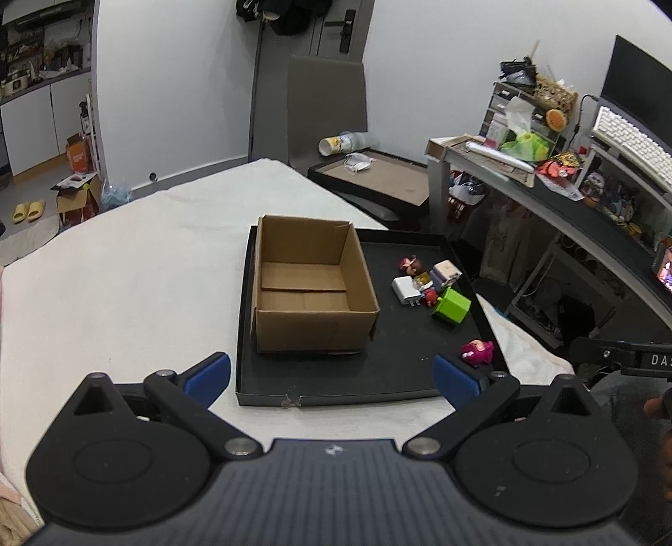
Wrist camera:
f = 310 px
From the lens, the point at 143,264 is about 49.1 cm away.
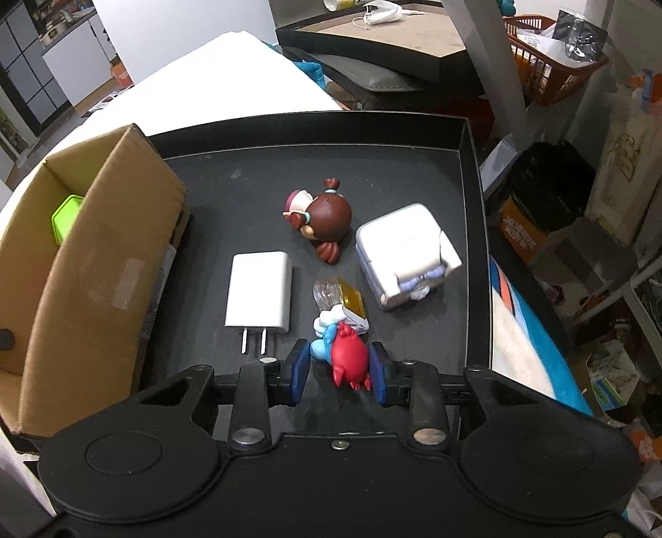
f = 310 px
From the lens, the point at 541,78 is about 25.1 cm away.
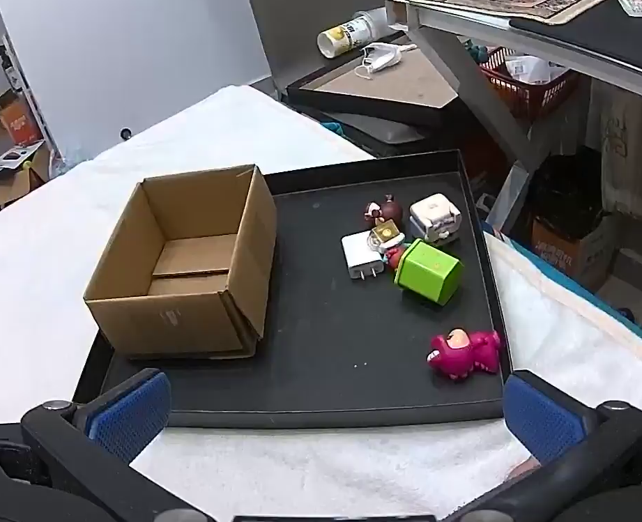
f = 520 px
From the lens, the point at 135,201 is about 55.8 cm away.
